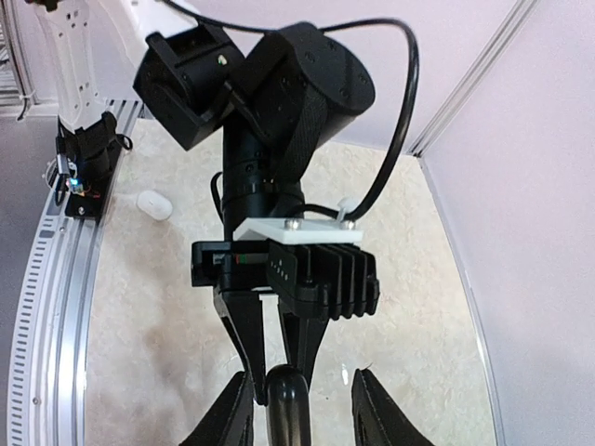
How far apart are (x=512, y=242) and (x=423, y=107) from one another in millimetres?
402

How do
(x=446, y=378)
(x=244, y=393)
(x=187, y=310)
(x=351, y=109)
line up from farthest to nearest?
1. (x=446, y=378)
2. (x=187, y=310)
3. (x=351, y=109)
4. (x=244, y=393)

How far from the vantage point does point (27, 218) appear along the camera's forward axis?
0.409m

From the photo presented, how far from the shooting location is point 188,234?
500 mm

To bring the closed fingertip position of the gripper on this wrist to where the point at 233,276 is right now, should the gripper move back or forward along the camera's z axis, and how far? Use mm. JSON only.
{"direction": "forward", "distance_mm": 75}

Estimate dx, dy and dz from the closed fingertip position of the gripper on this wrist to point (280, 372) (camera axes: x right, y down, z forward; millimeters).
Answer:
(-12, 36, 79)

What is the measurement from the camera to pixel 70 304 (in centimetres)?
37.5

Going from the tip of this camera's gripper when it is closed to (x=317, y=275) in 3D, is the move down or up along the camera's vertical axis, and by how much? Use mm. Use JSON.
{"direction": "up", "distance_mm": 34}

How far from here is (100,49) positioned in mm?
499

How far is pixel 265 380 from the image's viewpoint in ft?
0.568

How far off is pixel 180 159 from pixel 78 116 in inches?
9.66

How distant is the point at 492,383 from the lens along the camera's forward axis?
521 mm

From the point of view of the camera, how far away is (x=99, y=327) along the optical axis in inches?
14.77

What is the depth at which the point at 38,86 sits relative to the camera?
510mm

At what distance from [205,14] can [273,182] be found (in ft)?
1.540

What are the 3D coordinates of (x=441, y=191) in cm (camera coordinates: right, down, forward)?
(36.9, -7.8, 76.4)

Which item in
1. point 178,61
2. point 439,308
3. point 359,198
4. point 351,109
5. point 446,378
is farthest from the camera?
point 359,198

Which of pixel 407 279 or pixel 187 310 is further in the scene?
pixel 407 279

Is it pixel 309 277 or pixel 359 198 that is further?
pixel 359 198

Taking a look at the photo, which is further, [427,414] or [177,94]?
[427,414]

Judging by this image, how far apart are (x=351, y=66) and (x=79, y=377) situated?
0.480 meters

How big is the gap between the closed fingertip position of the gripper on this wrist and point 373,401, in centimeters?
3.0

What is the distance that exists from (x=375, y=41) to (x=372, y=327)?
55.1 cm

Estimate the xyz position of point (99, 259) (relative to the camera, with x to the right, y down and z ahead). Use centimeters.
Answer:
(-31.2, 5.9, 42.6)

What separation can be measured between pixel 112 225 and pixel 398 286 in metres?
0.519

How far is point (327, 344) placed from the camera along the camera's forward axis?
47.0 centimetres

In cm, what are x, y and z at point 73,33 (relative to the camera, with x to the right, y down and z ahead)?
(-26.6, -22.2, 26.2)
